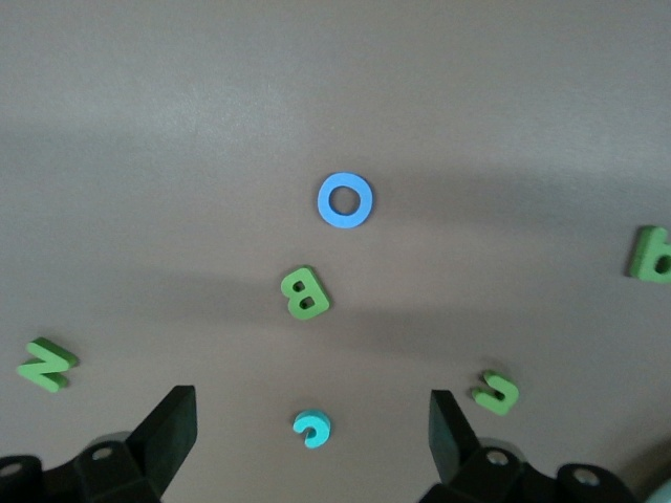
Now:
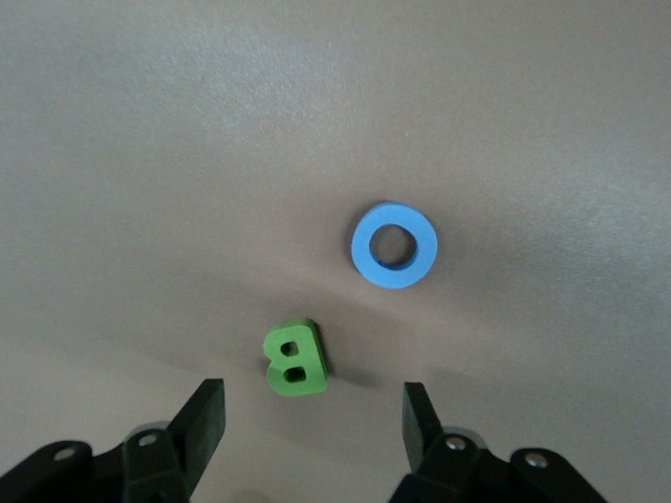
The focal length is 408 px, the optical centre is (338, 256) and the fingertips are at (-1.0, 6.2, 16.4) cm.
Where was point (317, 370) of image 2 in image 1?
[320, 296]
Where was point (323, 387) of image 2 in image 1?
[327, 306]
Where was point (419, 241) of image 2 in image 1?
[359, 192]
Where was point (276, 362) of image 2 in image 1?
[292, 297]
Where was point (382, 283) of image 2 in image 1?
[344, 225]
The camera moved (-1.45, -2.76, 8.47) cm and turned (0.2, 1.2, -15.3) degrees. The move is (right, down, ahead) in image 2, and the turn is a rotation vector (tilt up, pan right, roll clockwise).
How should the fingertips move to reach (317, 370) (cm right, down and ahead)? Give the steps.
Same point in image 1: (320, 296)
Lens distortion: small
Corrected for the turn = (320, 296) rotated by (-0.2, -1.2, 15.3) degrees = (301, 290)
Parallax in y = 290 - 370 = -80 px
Pixels from centre = 290 - 256 = 34 px
Depth = (focal length * move down - pixels from centre * move ahead) / parallax = (408 * (-2.76) - 34 * 8.47) / (-80) = (-1126.08 - 287.98) / (-80) = -1414.06 / (-80) = 17.7 cm
Right of the camera = (x - centre x) * depth / focal length = (317 - 338) * 17.7 / 408 = -0.9 cm
Down from the camera = (y - centre y) * depth / focal length = (370 - 256) * 17.7 / 408 = 4.9 cm
Offset = (right, down, depth) - fingertips = (-0.9, 4.9, 17.7) - (-1.0, 6.2, 16.4) = (0.1, -1.3, 1.3) cm
If I closed now, would that point be between the fingertips? maybe
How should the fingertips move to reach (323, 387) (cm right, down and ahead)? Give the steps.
Same point in image 1: (327, 306)
Lens distortion: small
Corrected for the turn = (327, 306) rotated by (-0.2, -1.2, 15.3) degrees = (306, 302)
Parallax in y = 302 - 387 = -85 px
Pixels from centre = 302 - 256 = 46 px
Depth = (focal length * move down - pixels from centre * move ahead) / parallax = (408 * (-2.76) - 46 * 8.47) / (-85) = (-1126.08 - 389.62) / (-85) = -1515.7 / (-85) = 17.8 cm
Right of the camera = (x - centre x) * depth / focal length = (323 - 338) * 17.8 / 408 = -0.7 cm
Down from the camera = (y - centre y) * depth / focal length = (387 - 256) * 17.8 / 408 = 5.7 cm
Offset = (right, down, depth) - fingertips = (-0.7, 5.7, 17.8) - (-1.0, 6.2, 16.4) = (0.3, -0.5, 1.4) cm
If I closed now, would that point be between the fingertips? no
